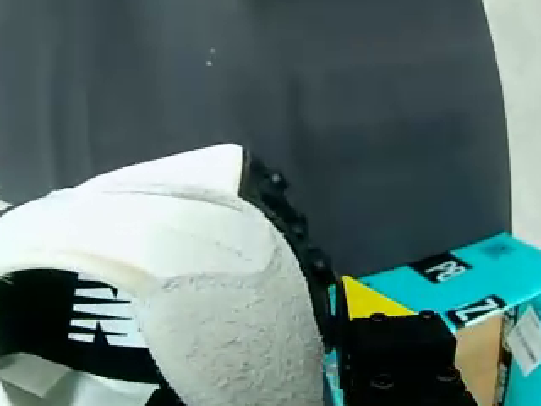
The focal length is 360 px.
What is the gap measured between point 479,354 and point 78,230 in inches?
22.98

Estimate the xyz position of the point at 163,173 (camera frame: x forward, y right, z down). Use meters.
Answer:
(0.118, -0.037, -0.009)

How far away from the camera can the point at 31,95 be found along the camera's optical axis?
15.14 inches

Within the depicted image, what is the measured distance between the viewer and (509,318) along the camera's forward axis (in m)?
0.429

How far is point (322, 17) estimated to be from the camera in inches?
14.47

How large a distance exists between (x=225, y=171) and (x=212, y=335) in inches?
2.60

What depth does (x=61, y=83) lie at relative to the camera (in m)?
0.382

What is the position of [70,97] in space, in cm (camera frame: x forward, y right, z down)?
(38.6, -25.5, -12.1)

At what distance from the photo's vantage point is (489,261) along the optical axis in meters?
0.366

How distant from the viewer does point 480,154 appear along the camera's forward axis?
401 millimetres

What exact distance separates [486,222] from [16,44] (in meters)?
0.693

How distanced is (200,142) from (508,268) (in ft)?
1.239

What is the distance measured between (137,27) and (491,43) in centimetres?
45.2

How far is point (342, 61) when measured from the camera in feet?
1.242

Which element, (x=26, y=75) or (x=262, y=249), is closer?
(x=262, y=249)

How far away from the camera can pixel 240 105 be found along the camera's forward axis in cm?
38.9

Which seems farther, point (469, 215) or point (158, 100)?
point (469, 215)

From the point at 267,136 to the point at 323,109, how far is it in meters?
0.070

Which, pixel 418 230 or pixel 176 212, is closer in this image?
pixel 176 212

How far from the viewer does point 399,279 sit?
0.398 metres

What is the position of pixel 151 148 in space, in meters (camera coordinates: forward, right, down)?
(0.399, -0.140, -0.060)
